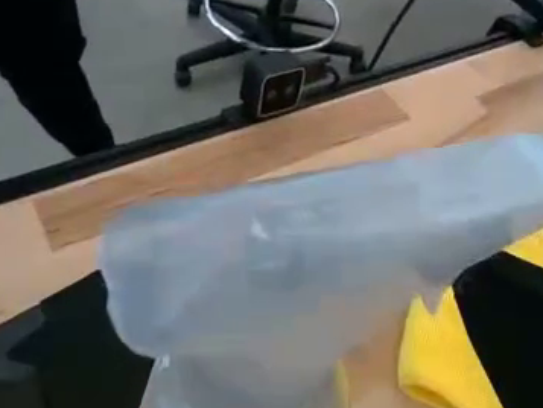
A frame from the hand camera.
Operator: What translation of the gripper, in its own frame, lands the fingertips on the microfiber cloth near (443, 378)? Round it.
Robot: It's 10 centimetres to the right, 17 centimetres down and 15 centimetres forward.
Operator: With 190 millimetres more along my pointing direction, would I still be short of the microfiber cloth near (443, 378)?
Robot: no
